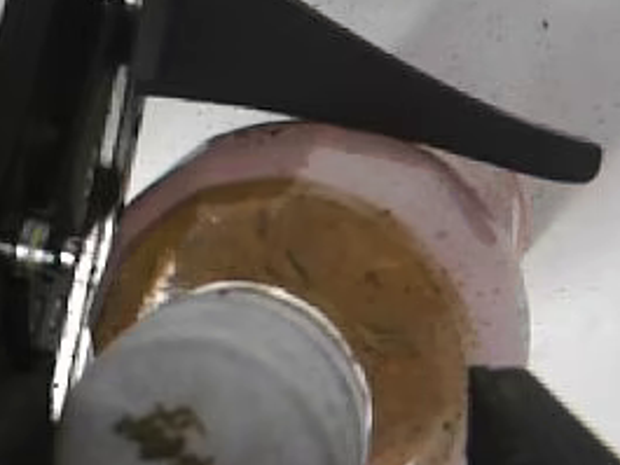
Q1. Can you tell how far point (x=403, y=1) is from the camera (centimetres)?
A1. 30.9 cm

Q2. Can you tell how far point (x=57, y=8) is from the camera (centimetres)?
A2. 16.9 cm

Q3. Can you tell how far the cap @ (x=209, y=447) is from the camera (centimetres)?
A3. 11.2 cm

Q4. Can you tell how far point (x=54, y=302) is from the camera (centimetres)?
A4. 18.1 cm

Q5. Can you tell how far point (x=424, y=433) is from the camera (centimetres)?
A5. 15.0 cm

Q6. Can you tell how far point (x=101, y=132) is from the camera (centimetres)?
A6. 18.1 cm

